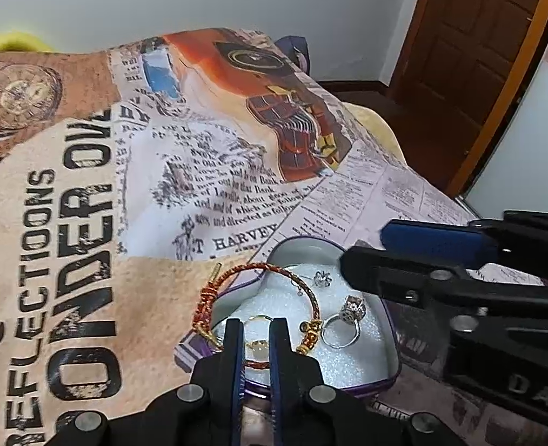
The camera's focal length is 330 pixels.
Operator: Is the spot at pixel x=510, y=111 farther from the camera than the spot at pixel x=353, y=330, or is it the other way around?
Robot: The spot at pixel x=510, y=111.
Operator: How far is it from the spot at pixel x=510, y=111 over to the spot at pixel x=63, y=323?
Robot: 1.268 m.
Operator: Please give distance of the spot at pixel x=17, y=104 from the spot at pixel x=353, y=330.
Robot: 0.478 m.
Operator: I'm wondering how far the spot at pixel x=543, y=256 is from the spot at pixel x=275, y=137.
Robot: 0.264 m.
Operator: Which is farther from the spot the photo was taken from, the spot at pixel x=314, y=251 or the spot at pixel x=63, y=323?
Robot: The spot at pixel x=314, y=251.
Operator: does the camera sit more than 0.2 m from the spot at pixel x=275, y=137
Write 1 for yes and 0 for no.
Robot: 1
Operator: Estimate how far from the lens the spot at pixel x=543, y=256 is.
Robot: 0.107 m.
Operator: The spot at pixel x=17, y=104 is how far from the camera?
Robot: 0.332 m.
